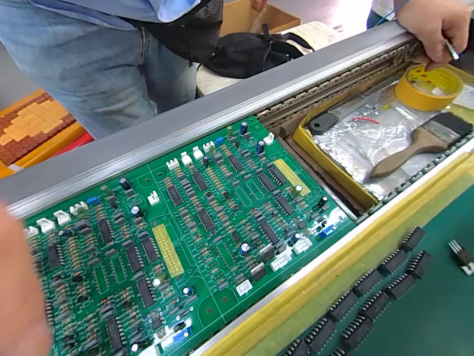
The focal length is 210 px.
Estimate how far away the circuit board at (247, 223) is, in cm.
18.5
